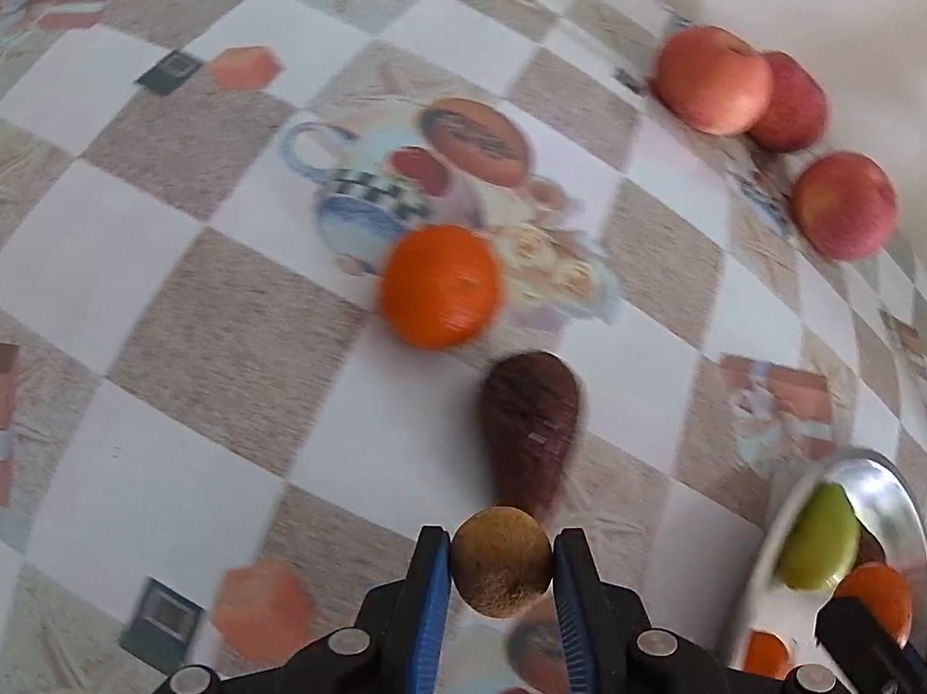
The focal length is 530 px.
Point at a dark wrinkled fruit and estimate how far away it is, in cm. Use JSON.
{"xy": [531, 392], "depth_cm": 15.4}
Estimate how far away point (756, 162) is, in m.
0.305
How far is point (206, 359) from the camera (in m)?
0.141
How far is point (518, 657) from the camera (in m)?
0.160
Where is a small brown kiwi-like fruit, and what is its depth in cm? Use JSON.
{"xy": [497, 555], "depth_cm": 10.8}
